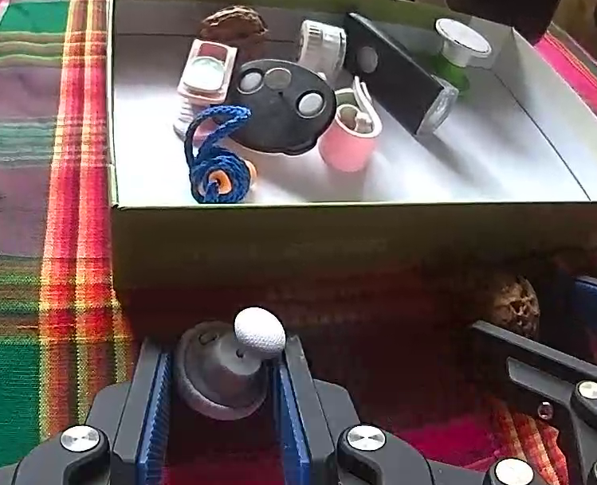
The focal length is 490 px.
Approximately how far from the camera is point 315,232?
0.130 metres

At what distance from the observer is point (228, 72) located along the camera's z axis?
17.7 cm

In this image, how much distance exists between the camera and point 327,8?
23.1cm

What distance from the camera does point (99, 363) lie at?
11.9 cm

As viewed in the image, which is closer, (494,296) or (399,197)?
(494,296)

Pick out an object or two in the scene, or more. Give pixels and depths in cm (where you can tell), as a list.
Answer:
- blue cord (213, 157)
- walnut (512, 300): 14.3 cm
- box (380, 236): 14.1 cm

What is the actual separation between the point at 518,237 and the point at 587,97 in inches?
10.26

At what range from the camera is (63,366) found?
0.115 meters

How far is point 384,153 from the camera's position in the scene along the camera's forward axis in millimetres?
204

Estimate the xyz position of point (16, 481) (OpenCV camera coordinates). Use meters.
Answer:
(-0.042, 0.039, 0.061)

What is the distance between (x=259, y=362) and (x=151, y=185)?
0.079m

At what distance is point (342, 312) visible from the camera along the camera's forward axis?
150 millimetres

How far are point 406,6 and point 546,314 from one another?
0.567 feet

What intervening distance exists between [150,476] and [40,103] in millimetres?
157

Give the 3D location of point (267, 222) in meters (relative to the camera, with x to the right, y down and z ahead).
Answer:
(-0.008, -0.005, 0.121)

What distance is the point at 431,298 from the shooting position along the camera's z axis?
0.163 m

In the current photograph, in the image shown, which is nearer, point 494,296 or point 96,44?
point 494,296

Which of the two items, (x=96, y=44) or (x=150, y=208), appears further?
(x=96, y=44)
